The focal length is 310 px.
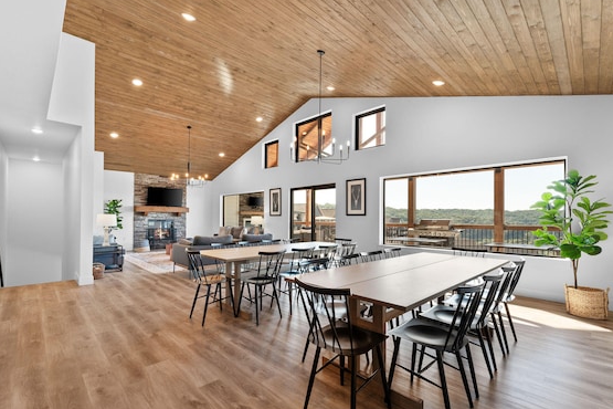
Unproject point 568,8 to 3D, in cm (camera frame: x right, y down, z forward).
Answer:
(198, -148, 238)

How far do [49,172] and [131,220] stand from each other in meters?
3.19

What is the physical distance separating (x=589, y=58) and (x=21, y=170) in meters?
10.8

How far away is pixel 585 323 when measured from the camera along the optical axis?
355 cm

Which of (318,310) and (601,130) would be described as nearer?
(318,310)

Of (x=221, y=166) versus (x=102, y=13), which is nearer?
(x=102, y=13)

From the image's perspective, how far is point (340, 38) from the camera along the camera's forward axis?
4.06m

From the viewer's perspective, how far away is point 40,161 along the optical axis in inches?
309

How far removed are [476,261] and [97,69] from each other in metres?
6.92

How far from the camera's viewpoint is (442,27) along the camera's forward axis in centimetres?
298

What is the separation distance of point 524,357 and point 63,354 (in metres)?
4.14

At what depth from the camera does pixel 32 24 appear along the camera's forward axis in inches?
107

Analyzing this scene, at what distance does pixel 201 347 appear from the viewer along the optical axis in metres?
2.88

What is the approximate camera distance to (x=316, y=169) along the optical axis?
779cm

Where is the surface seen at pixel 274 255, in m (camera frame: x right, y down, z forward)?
(-0.43, 0.69, 4.05)

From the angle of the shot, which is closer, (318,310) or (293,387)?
(293,387)

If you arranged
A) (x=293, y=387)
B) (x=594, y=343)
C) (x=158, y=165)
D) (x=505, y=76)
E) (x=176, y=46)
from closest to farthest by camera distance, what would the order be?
(x=293, y=387)
(x=594, y=343)
(x=505, y=76)
(x=176, y=46)
(x=158, y=165)

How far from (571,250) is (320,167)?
5.08 m

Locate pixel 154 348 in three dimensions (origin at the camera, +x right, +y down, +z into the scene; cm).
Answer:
(-144, 136, 286)

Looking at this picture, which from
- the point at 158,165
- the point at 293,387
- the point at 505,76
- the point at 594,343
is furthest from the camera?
the point at 158,165

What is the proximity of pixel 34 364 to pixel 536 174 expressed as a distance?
6.51 meters

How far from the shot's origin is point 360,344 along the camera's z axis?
6.35 feet

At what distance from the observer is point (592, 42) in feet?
9.11
